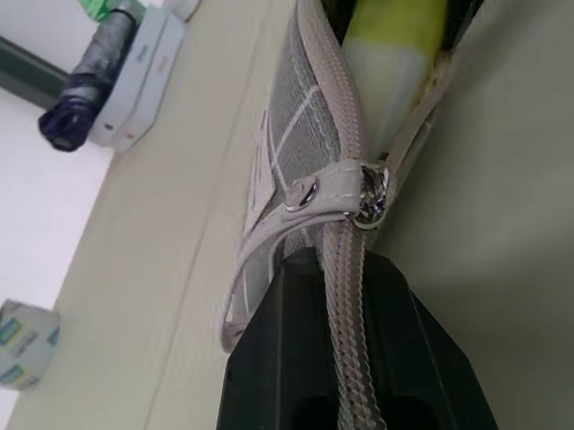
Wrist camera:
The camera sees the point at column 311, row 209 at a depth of 7.7 cm.
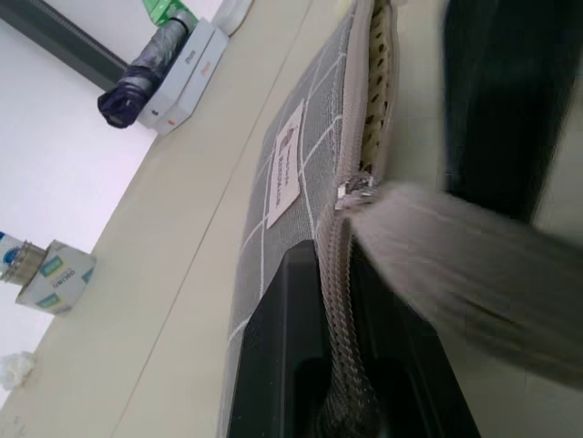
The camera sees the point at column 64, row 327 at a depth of 45.3 cm.
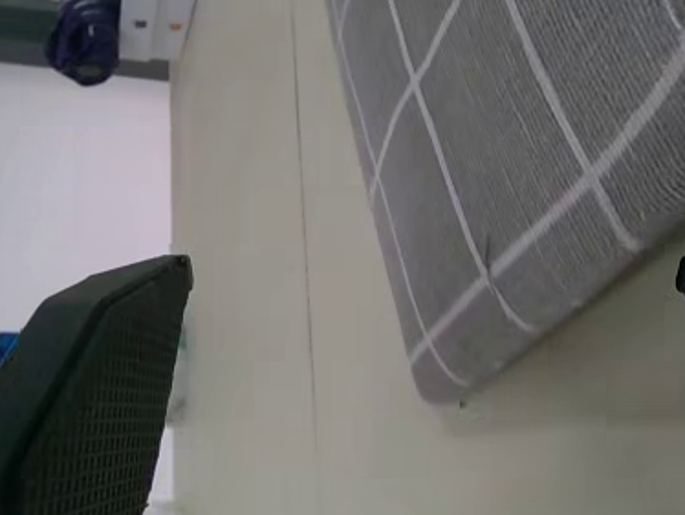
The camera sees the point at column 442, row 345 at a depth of 14.9 cm.
